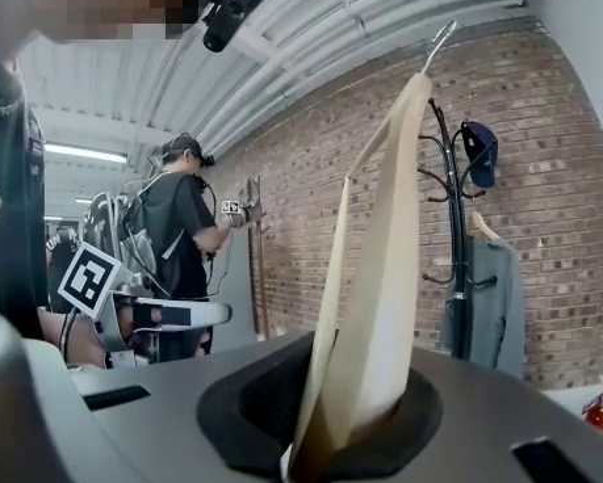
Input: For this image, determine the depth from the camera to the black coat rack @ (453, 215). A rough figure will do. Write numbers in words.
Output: Sixty-one centimetres
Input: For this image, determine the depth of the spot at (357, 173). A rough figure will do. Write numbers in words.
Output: One hundred nineteen centimetres
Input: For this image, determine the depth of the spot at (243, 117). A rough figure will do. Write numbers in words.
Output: One hundred seventy-three centimetres
